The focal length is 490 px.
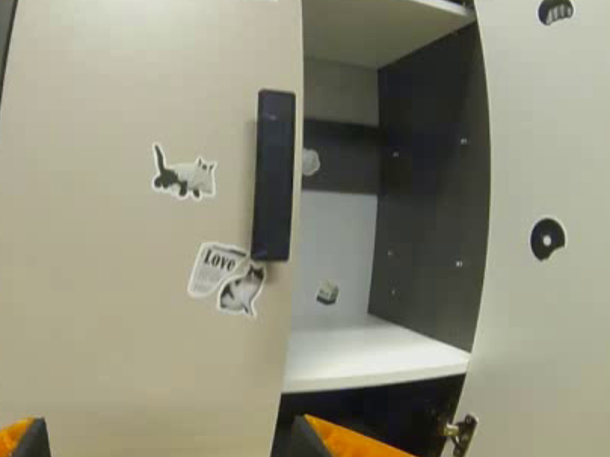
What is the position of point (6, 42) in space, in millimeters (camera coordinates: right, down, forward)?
(-223, -168, 297)

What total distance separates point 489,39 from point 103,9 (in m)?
0.40

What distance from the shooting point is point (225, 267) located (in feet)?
1.24

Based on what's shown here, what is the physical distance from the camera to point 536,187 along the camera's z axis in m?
0.44

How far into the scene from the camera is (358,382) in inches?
18.18

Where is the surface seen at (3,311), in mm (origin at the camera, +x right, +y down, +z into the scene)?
(-228, 77, 314)

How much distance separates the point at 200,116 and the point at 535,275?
353 millimetres

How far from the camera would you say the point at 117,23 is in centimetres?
33.2

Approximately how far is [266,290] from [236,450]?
0.589 feet

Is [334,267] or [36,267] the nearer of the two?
[36,267]

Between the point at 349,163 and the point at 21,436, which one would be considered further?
the point at 349,163

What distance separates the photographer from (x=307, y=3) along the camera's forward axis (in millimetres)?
496

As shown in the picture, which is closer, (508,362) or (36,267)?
(36,267)

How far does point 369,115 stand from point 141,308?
53.4cm

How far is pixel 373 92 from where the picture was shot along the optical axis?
75.1 centimetres

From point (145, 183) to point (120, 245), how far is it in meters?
0.06

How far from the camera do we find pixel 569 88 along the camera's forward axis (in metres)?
0.39

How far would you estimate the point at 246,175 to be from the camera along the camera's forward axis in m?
0.38

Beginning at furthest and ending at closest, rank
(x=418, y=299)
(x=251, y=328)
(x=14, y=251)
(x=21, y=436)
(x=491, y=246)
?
(x=418, y=299)
(x=491, y=246)
(x=251, y=328)
(x=14, y=251)
(x=21, y=436)

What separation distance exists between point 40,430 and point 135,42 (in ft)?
1.08

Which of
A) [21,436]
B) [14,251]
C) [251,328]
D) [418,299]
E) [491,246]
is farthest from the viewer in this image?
[418,299]

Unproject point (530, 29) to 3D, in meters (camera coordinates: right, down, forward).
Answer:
(0.246, -0.218, 0.419)

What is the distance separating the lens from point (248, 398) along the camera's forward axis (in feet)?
1.32
